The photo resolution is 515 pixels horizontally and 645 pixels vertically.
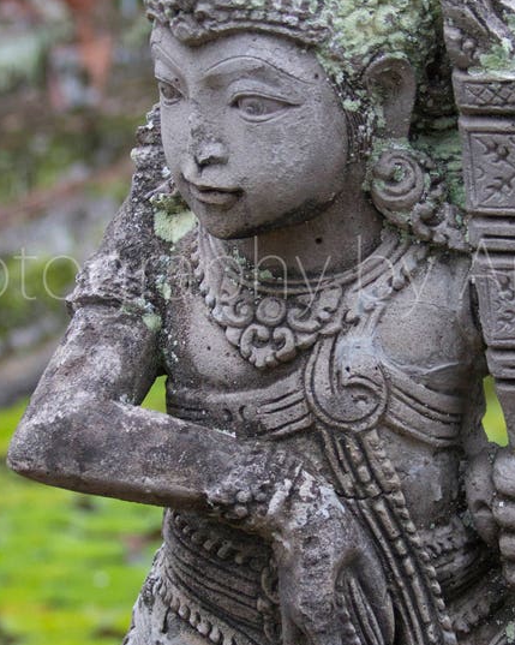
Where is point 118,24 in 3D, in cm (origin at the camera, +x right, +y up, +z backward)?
(-80, 171, -997)

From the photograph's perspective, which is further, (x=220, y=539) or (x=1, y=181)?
(x=1, y=181)

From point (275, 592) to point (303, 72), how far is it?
24.0 inches

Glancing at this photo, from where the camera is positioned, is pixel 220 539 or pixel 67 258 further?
pixel 67 258

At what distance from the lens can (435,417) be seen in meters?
2.02

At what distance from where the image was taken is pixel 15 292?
718cm

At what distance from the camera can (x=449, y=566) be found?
2.03 meters

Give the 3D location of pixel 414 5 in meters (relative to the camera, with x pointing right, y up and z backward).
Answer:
(0.18, 0.36, -1.94)

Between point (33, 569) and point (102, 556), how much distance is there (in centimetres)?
21

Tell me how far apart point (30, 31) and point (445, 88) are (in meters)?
6.80

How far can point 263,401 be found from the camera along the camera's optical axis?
2.03 metres

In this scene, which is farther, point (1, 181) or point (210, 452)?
point (1, 181)

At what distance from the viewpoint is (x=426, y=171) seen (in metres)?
2.02

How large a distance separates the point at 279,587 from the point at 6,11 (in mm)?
7617

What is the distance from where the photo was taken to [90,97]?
9.02 m

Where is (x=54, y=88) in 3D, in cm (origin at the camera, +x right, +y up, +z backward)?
(-102, 117, -869)

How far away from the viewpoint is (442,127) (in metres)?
2.05

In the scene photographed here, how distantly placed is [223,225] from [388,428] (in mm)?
305

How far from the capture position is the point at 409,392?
2003mm

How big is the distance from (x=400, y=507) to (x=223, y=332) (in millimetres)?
298

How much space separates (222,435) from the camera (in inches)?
77.4
